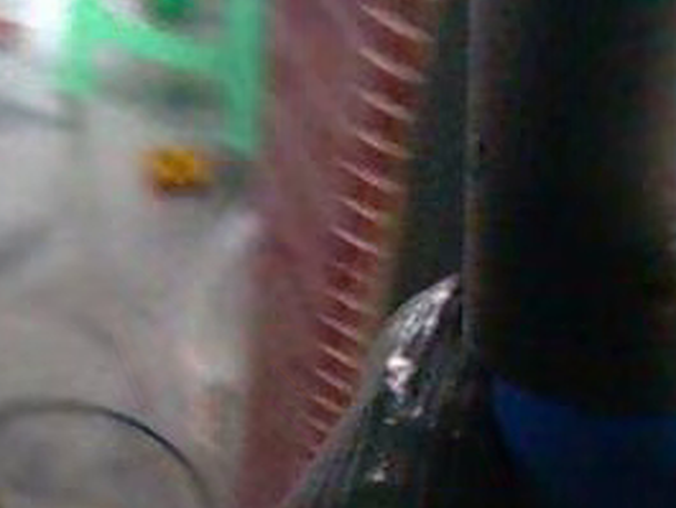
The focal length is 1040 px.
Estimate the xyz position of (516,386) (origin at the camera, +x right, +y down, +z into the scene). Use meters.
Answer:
(0.011, 0.008, 0.064)

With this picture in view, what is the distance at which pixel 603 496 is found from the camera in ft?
0.207

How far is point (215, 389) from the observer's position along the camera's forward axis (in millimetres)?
1025

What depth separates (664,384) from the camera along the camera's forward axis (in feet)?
0.193

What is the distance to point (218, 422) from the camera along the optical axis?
1018 millimetres

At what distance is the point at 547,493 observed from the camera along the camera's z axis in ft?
0.215

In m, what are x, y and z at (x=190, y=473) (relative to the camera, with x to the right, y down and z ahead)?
(-0.136, 0.208, 1.015)

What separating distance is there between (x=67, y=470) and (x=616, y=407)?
99.8 centimetres

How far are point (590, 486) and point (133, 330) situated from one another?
111.2 cm

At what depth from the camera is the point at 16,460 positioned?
100.6 centimetres

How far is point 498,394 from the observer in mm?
66

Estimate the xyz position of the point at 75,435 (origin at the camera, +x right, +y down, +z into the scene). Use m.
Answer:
(-0.244, 0.172, 1.035)

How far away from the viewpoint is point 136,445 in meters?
1.033

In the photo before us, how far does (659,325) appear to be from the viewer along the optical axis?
58mm
